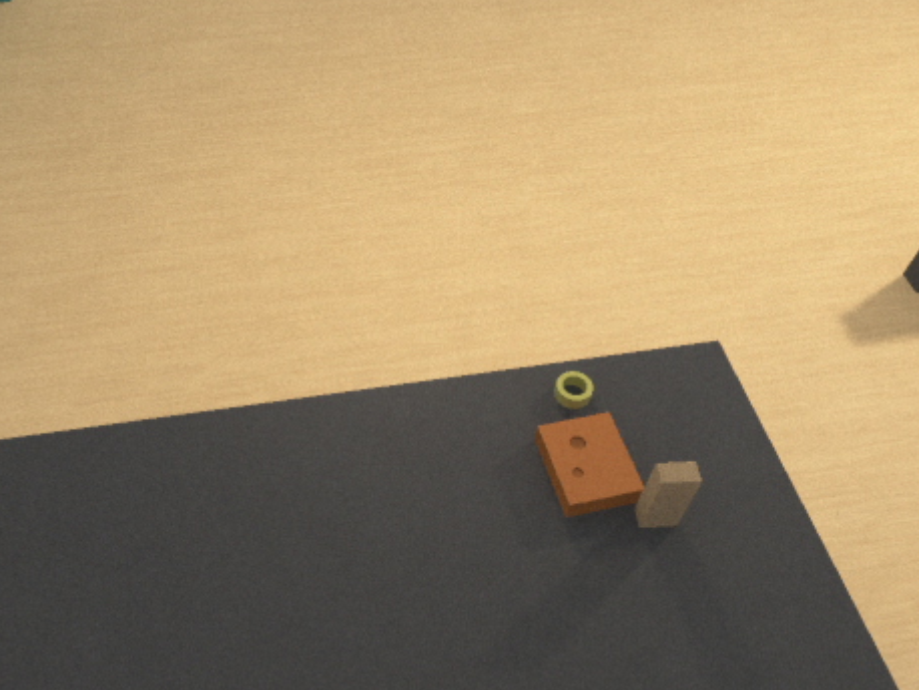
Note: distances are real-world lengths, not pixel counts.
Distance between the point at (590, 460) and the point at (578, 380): 13.7 cm
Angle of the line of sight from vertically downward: 40°
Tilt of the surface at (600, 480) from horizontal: 0°
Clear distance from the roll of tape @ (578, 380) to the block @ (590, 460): 3.3 cm
